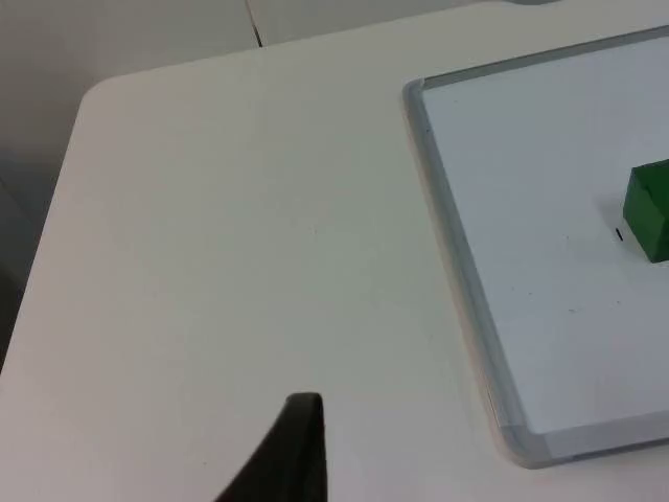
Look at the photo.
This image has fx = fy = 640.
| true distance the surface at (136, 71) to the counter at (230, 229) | 303 millimeters |
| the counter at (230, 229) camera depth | 551 millimeters |
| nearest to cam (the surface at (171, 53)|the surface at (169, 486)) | The surface at (169, 486) |
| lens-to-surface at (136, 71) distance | 741 millimeters |
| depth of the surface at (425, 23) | 705 millimeters |
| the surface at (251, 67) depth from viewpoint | 710 millimeters |
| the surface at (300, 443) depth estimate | 97 millimeters |
